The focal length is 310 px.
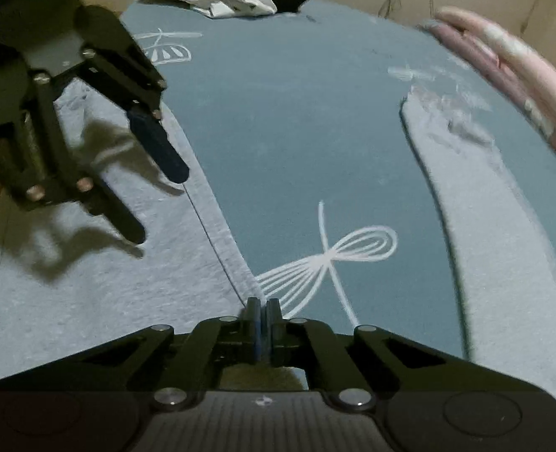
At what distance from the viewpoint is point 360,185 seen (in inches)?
10.39

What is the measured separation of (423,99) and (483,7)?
6.086 ft

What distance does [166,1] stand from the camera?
1.834ft

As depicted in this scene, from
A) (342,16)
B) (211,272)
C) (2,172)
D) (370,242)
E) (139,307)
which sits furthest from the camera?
(342,16)

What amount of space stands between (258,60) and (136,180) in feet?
0.890

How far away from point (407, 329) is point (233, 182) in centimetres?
16.6

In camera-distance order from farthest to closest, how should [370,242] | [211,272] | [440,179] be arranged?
[440,179] > [370,242] > [211,272]

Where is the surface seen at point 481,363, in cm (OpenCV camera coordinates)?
(15.3, 10.1, 18.0)

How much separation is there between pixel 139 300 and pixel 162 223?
0.057 meters

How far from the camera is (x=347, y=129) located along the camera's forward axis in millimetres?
316

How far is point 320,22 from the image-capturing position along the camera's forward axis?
1.956ft

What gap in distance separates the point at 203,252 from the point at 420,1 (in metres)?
1.908

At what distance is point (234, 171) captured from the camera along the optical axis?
0.803ft

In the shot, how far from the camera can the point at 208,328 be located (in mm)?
98

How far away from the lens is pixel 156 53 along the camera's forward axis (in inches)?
14.51

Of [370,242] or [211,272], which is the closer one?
[211,272]

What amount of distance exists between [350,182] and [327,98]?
146mm

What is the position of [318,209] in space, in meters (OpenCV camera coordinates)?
(0.031, -0.012, 0.237)

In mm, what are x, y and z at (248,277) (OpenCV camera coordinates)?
(-18, 32, 191)

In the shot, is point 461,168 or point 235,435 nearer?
point 235,435

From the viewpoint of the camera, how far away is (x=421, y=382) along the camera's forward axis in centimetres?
5.6

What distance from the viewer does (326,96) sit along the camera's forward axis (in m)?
0.354
